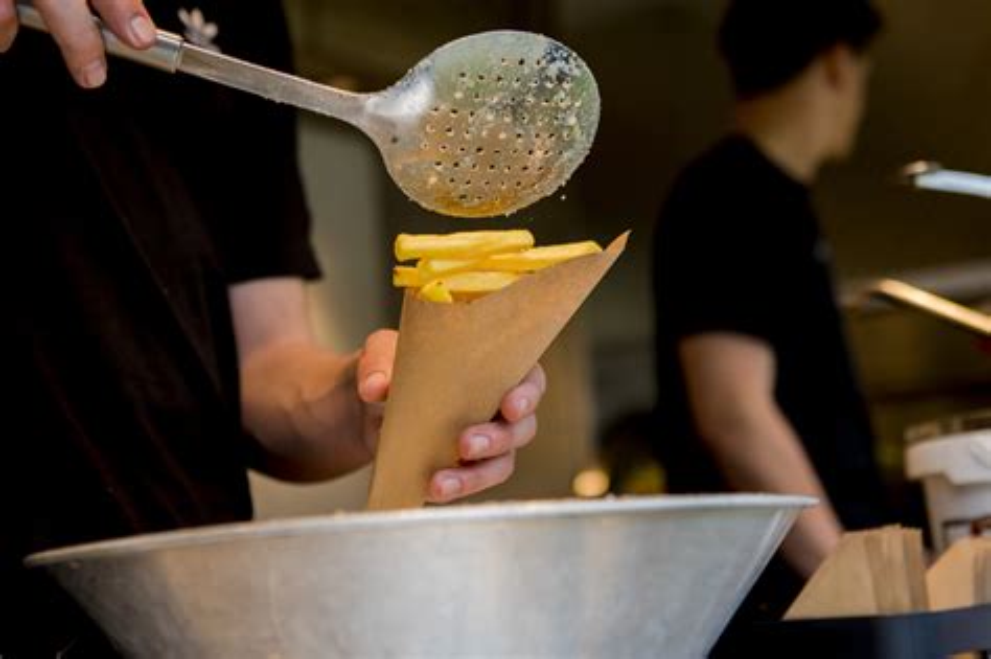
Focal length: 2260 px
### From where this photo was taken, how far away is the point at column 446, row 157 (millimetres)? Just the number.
1414

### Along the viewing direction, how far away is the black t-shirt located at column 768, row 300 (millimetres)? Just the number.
2527

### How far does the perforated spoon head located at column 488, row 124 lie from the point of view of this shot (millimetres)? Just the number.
1397

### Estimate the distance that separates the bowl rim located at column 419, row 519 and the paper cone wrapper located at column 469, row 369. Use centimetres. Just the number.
20.6

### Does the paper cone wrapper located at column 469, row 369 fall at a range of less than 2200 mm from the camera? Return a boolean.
true

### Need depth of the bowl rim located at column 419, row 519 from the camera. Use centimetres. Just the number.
109.2

